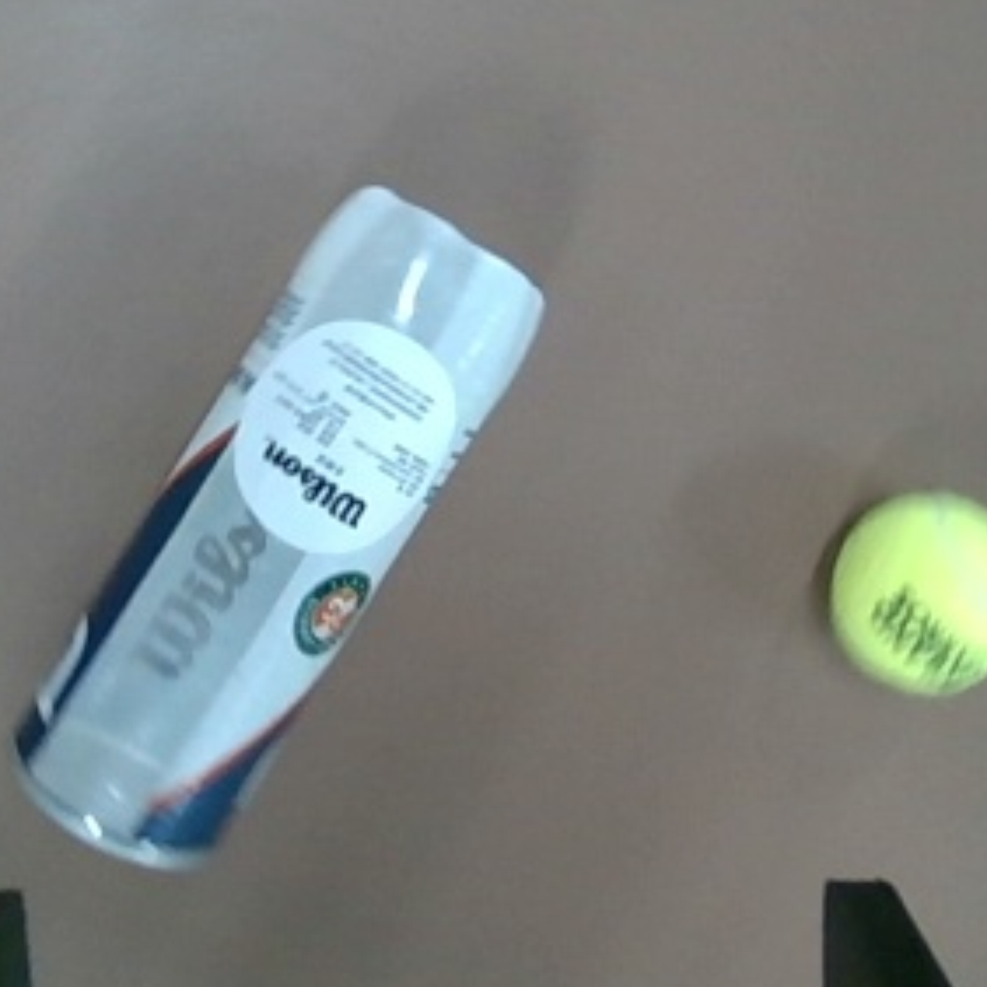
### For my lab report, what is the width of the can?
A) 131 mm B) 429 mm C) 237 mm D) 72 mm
D

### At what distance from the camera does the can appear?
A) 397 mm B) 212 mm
A

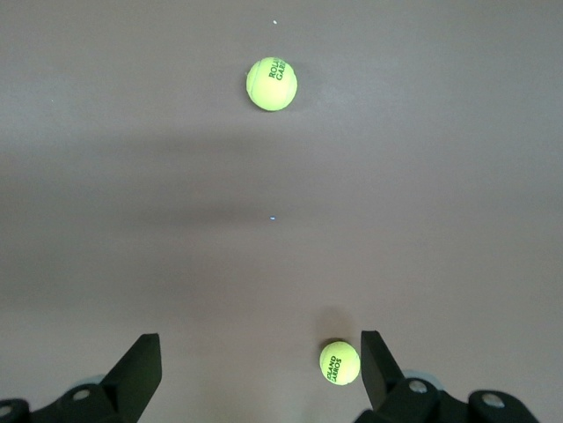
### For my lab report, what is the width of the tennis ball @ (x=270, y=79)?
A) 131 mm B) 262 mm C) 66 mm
C

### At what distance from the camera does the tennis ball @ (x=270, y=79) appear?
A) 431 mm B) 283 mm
A

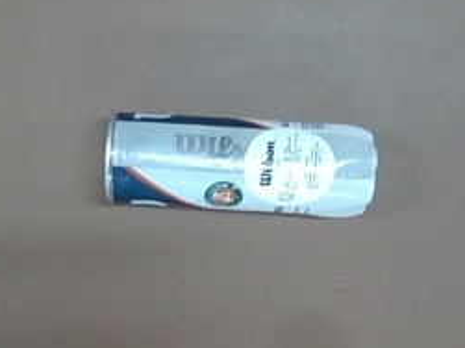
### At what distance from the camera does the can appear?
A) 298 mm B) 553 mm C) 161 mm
B

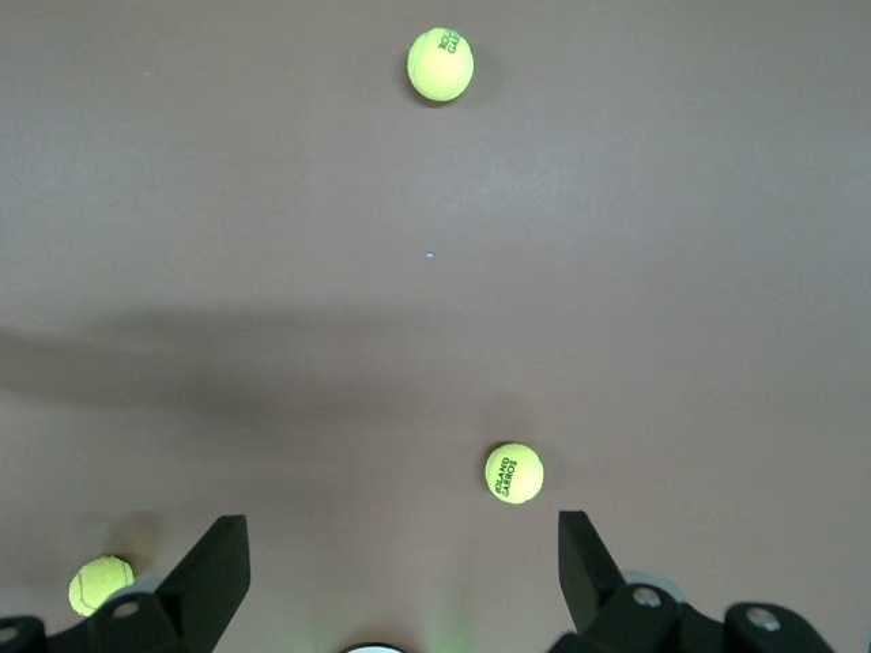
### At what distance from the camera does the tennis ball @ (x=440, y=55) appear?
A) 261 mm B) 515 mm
B

